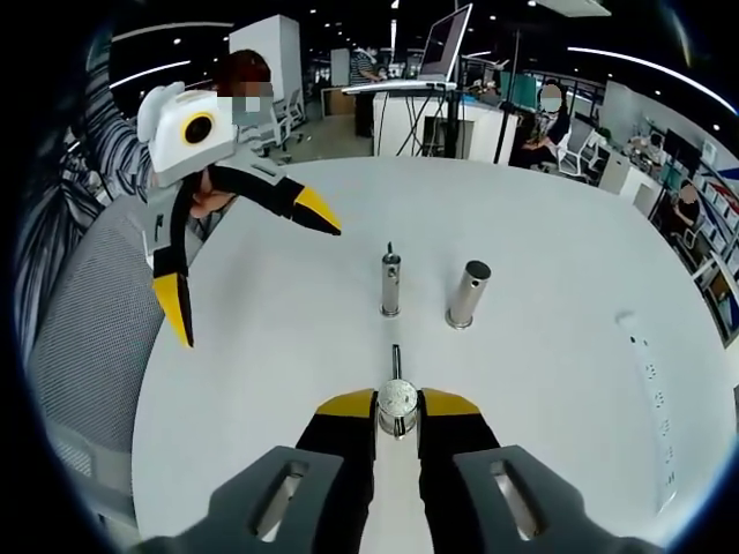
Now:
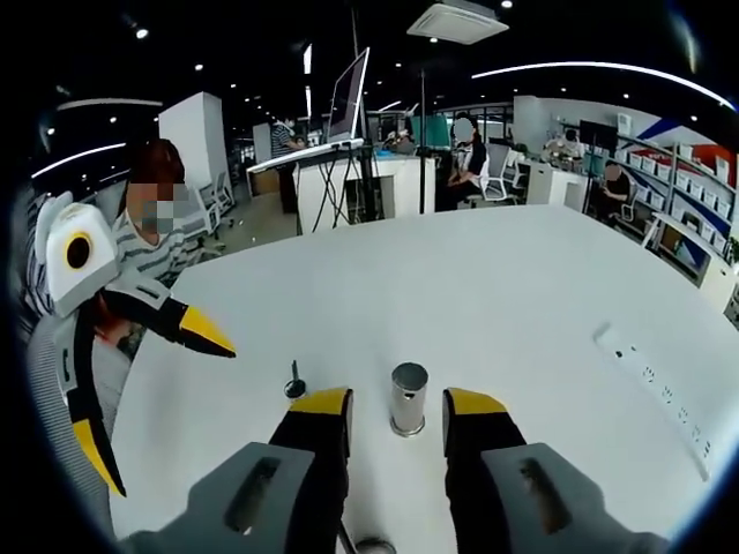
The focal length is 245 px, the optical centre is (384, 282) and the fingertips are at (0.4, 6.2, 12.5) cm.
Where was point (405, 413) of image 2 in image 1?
[463, 305]
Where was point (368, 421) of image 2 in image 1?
[425, 309]
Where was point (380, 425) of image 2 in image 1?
[435, 314]
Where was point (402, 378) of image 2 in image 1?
[472, 268]
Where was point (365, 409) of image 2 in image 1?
[424, 298]
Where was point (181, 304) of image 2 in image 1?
[297, 183]
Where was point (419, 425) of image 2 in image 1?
[467, 322]
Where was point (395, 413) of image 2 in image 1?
[453, 305]
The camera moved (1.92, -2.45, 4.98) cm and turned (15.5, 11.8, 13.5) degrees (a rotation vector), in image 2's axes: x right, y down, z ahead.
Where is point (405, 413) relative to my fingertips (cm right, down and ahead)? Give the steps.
Match in image 1: (463, 305)
Lens distortion: too large to triangulate
Depth by eye ≈ 13.1 cm
Right of the camera ≈ 1.3 cm
Down from the camera ≈ 7.9 cm
From the fingertips = (right, down, depth) - fingertips = (1.3, 7.9, 13.1) - (0.4, 6.2, 12.5) = (0.9, 1.7, 0.6) cm
Would the fingertips close on that exact spot? maybe
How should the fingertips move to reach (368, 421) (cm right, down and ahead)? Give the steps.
Match in image 1: (425, 309)
Lens distortion: too large to triangulate
Depth by eye ≈ 15.9 cm
Right of the camera ≈ -1.2 cm
Down from the camera ≈ 10.3 cm
From the fingertips = (right, down, depth) - fingertips = (-1.2, 10.3, 15.9) - (0.4, 6.2, 12.5) = (-1.6, 4.1, 3.4) cm
Would the fingertips close on that exact spot? no
